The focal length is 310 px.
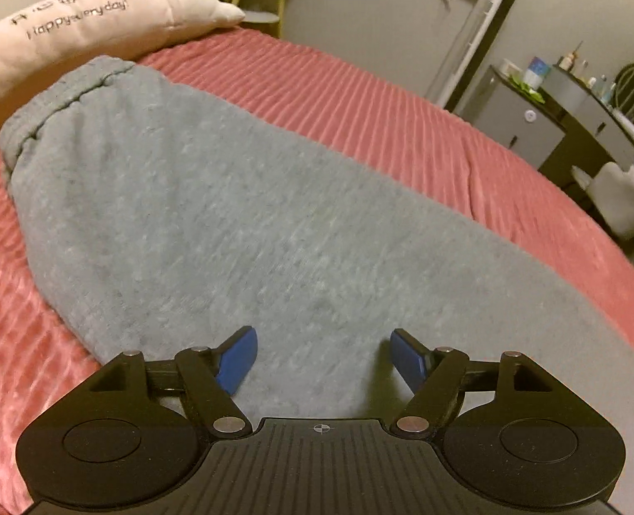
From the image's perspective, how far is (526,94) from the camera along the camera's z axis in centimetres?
115.4

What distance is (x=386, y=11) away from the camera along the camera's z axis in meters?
1.49

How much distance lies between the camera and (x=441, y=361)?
0.303 ft

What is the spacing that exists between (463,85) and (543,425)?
1.88 meters

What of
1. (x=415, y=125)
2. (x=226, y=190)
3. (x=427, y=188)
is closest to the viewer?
(x=226, y=190)

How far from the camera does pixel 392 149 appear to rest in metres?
0.36

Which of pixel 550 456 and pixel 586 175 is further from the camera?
pixel 586 175

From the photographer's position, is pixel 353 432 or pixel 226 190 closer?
pixel 353 432

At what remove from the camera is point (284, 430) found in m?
0.06

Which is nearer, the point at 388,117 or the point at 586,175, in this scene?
the point at 388,117

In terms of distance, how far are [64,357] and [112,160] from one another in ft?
0.44

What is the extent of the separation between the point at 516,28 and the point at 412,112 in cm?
165.9

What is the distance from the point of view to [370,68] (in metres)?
1.80

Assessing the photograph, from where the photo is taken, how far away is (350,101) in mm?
415

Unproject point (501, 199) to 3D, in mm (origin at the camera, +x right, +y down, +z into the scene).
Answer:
(260, -84, 385)

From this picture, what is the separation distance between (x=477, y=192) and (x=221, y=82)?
36.6 cm

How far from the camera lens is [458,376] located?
0.08 m

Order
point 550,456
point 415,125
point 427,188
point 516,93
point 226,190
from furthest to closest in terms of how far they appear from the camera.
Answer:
1. point 516,93
2. point 415,125
3. point 427,188
4. point 226,190
5. point 550,456

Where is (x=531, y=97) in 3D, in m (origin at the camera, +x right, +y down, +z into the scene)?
(1.088, -0.833, 1.168)

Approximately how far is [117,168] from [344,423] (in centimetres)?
20.5

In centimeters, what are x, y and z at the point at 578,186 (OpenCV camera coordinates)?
(143.7, -40.6, 124.3)

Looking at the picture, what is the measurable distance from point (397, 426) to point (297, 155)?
8.67 inches

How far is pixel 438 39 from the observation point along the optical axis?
149.7cm
